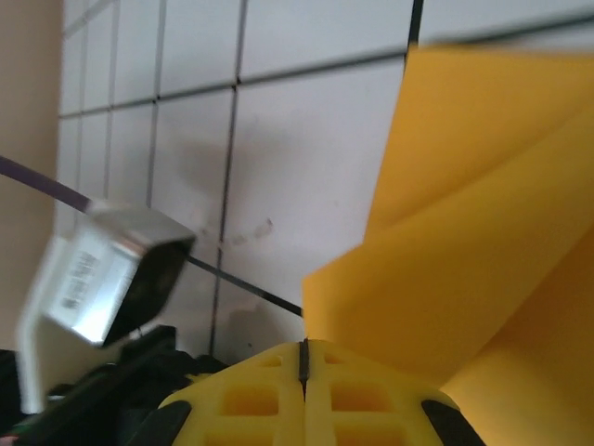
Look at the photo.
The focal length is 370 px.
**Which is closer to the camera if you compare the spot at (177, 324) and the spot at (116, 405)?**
From the camera's viewpoint, the closer of the spot at (177, 324) and the spot at (116, 405) is the spot at (116, 405).

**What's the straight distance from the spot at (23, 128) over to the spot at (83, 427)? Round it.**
The spot at (23, 128) and the spot at (83, 427) are 50cm apart.

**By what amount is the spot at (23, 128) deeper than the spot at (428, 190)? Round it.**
The front-to-back separation from the spot at (428, 190) back to the spot at (23, 128) is 37cm.

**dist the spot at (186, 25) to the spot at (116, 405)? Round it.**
From the spot at (186, 25) to the spot at (116, 405) it is 21cm.

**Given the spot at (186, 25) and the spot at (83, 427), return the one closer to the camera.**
Comparing the spot at (186, 25) and the spot at (83, 427), the smaller distance from the camera belongs to the spot at (83, 427).

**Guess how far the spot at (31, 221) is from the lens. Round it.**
Along the camera's viewing axis, the spot at (31, 221) is 50cm out.

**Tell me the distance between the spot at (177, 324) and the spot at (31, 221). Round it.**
Going straight from the spot at (177, 324) to the spot at (31, 221) covers 40cm.

